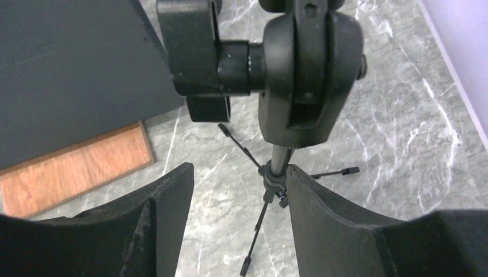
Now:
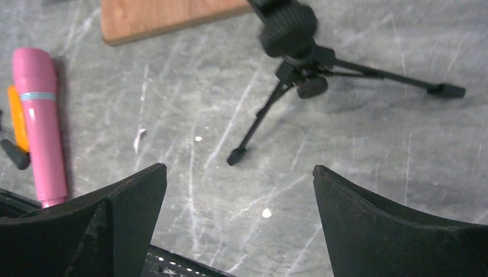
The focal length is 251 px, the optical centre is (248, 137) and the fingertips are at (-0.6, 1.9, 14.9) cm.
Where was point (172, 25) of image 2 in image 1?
[77, 193]
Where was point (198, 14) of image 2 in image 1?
[98, 181]
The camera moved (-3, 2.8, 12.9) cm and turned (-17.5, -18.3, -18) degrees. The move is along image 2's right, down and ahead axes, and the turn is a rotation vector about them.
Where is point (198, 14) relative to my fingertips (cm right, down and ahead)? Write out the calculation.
Same point in image 1: (98, 181)
Lens distortion: small
Without the rotation = (98, 181) rotated by (17.5, 18.3, 18) degrees = (196, 72)
Disparity in y = 72 - 14 = 58 px
Pixels from centre = 72 - 137 = -65 px
Depth = (focal length · move down - pixels from centre · move ahead) / disparity = (251 · 2.8 - (-65) · 12.9) / 58 = (702.8 - (-838.5)) / 58 = 1541.3 / 58 = 26.6 cm
Right of the camera ≈ -5.3 cm
Down from the camera ≈ -13.2 cm
Offset = (right, down, depth) - fingertips = (-5.3, -13.2, 26.6) - (-0.6, 1.9, 14.9) = (-4.7, -15.1, 11.7) cm
Between the fingers? no
